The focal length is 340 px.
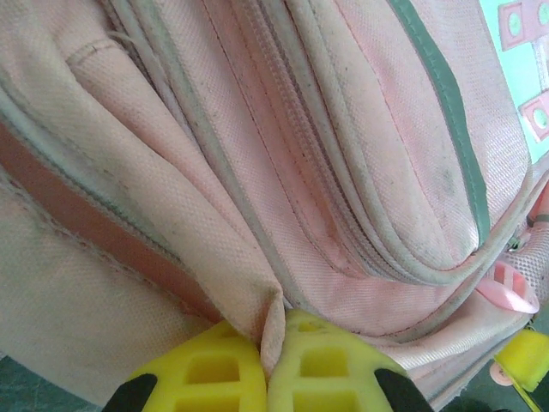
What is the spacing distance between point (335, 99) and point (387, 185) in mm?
29

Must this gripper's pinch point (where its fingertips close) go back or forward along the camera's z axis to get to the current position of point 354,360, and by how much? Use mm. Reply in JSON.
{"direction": "back", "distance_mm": 28}

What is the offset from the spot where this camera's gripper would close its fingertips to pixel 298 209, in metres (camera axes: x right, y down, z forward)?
(0.007, -0.034, 0.007)

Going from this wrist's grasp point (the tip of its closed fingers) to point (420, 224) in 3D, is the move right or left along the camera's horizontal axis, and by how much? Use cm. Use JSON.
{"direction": "right", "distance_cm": 4.5}

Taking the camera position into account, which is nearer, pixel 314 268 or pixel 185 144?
pixel 185 144

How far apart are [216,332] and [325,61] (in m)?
0.070

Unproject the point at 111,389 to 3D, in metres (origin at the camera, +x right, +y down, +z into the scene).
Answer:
(-0.041, 0.047, 0.087)

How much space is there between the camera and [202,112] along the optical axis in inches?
3.24

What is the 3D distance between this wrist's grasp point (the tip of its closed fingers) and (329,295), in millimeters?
22

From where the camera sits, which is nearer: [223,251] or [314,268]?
[223,251]

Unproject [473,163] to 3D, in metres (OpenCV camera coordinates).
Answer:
(0.078, -0.017, 0.128)

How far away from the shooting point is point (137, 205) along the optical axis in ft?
0.240

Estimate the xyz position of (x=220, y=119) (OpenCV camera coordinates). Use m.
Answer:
(-0.013, -0.022, 0.085)

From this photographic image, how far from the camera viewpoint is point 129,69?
0.074 metres

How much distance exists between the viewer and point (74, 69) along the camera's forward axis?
6.9cm

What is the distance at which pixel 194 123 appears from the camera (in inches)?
3.24

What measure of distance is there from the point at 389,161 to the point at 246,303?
55 mm

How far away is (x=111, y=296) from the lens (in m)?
0.084

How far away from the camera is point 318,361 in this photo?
0.071 meters

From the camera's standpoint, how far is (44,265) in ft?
0.257

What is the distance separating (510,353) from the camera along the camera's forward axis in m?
0.191

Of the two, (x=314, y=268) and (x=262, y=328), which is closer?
(x=262, y=328)

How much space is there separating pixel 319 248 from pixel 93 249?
63 millimetres

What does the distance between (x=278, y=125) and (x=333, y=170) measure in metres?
0.020

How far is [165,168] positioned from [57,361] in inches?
2.27
